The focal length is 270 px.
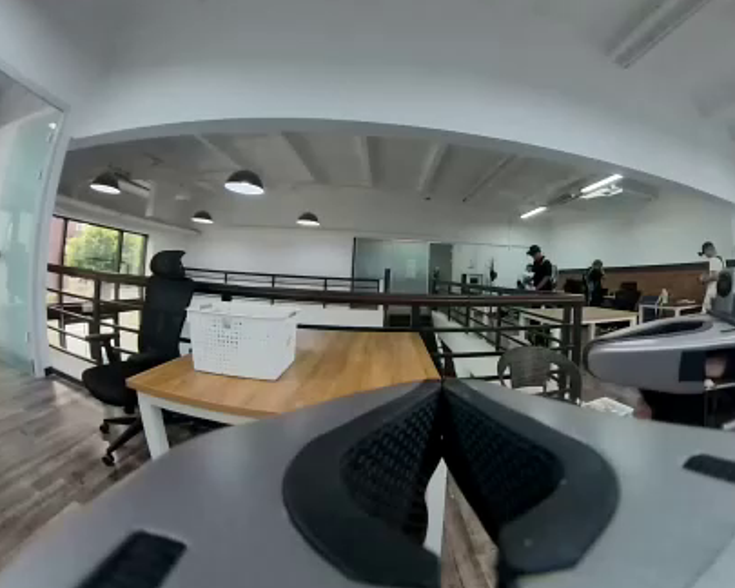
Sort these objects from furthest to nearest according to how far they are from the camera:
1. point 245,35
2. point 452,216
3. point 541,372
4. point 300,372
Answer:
point 452,216, point 245,35, point 541,372, point 300,372

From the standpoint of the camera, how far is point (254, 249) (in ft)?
24.661

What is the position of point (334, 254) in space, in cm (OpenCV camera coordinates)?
(-89.2, -103.1, 744.3)

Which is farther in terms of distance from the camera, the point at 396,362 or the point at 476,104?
the point at 476,104

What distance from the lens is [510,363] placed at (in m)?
1.517

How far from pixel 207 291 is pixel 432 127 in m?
1.861

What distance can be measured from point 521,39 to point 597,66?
870mm

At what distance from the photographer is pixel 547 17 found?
52.71 inches

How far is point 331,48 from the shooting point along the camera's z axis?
162.0cm

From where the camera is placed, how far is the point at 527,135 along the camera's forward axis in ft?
5.101

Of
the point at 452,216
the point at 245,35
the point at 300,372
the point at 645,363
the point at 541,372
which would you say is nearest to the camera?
the point at 645,363

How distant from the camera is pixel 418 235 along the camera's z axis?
6937 mm

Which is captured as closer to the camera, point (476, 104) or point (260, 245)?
point (476, 104)

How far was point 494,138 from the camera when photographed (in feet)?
5.174

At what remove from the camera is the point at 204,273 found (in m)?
7.689

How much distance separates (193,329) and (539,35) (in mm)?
3190

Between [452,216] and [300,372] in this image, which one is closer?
[300,372]

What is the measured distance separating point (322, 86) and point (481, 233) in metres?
5.872

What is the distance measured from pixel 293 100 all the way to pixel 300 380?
1.786 meters

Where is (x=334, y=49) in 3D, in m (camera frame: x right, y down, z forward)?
(-0.353, -1.798, 1.619)

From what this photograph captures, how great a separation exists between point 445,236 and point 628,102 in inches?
213.06

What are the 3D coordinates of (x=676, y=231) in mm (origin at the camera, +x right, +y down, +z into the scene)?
(5057, -851, 2665)

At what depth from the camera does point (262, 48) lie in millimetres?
1660
